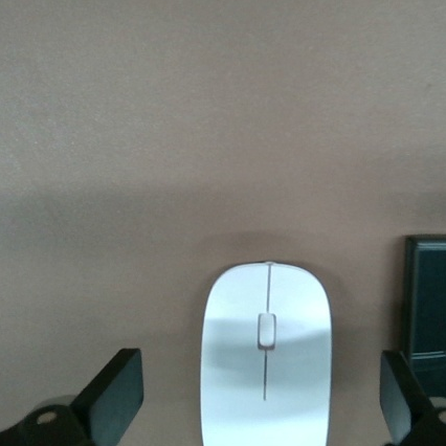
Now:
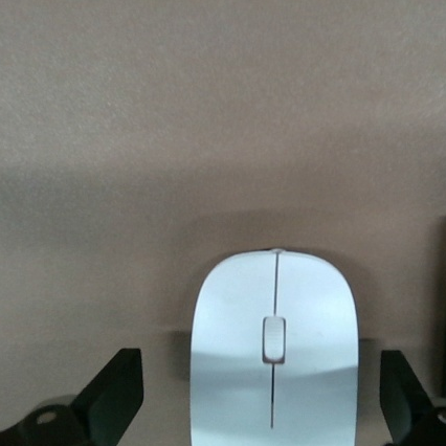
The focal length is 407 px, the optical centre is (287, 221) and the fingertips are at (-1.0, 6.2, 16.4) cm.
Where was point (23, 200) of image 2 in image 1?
[69, 221]
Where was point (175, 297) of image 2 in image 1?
[188, 300]
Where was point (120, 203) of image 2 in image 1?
[147, 224]
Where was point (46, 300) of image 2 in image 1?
[83, 302]
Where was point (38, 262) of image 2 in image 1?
[78, 271]
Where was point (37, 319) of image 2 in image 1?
[75, 317]
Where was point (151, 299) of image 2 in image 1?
[168, 302]
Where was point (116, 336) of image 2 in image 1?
[139, 332]
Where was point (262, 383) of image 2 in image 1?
[257, 366]
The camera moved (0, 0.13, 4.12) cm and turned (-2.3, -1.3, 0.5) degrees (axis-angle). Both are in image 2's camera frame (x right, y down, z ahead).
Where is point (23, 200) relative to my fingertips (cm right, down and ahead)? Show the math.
Same point in image 1: (69, 221)
Lens distortion: small
With the camera's turn undone = (69, 221) rotated by (2.3, 1.3, -0.5) degrees = (81, 207)
Shift in x = 81 − 23 = 58 px
Pixels from centre = 81 − 287 = -206 px
Depth = (focal length × move right − pixels from centre × move ahead) ÷ shift = (407 × 0 − (-206) × 4.12) ÷ 58 = (0 − (-848.72)) ÷ 58 = 848.72 ÷ 58 = 14.6 cm
Right of the camera = (x − centre x) × depth ÷ focal length = (23 − 287) × 14.6 ÷ 407 = -9.5 cm
Down from the camera = (y − centre y) × depth ÷ focal length = (200 − 221) × 14.6 ÷ 407 = -0.8 cm
From the fingertips = (right, down, depth) − fingertips = (-9.5, -0.8, 14.6) − (-1.0, 6.2, 16.4) = (-8.5, -7.0, -1.8) cm
Between the fingers? no
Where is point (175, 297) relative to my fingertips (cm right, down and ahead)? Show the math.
Same point in image 1: (188, 300)
Lens distortion: small
With the camera's turn undone = (188, 300) rotated by (2.3, 1.3, -0.5) degrees = (199, 284)
Shift in x = 199 − 175 = 24 px
Pixels from centre = 199 − 287 = -88 px
Depth = (focal length × move right − pixels from centre × move ahead) ÷ shift = (407 × 0 − (-88) × 4.12) ÷ 24 = (0 − (-362.56)) ÷ 24 = 362.56 ÷ 24 = 15.1 cm
Right of the camera = (x − centre x) × depth ÷ focal length = (175 − 287) × 15.1 ÷ 407 = -4.2 cm
Down from the camera = (y − centre y) × depth ÷ focal length = (297 − 221) × 15.1 ÷ 407 = 2.8 cm
From the fingertips = (right, down, depth) − fingertips = (-4.2, 2.8, 15.1) − (-1.0, 6.2, 16.4) = (-3.2, -3.4, -1.3) cm
Between the fingers? no
